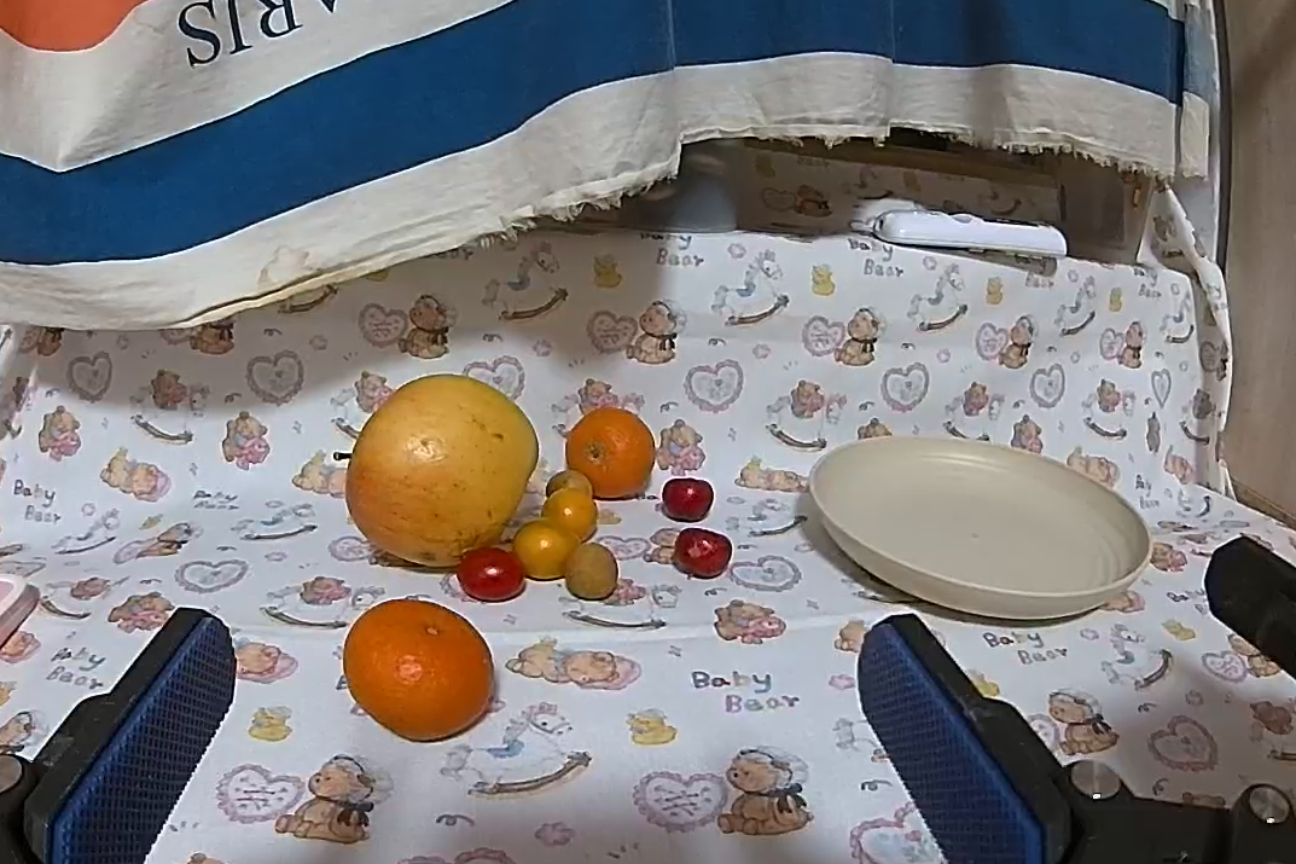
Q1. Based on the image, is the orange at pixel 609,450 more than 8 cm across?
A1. No

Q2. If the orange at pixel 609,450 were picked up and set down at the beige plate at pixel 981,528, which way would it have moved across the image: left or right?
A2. Right

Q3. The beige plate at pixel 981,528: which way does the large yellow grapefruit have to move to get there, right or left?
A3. Right

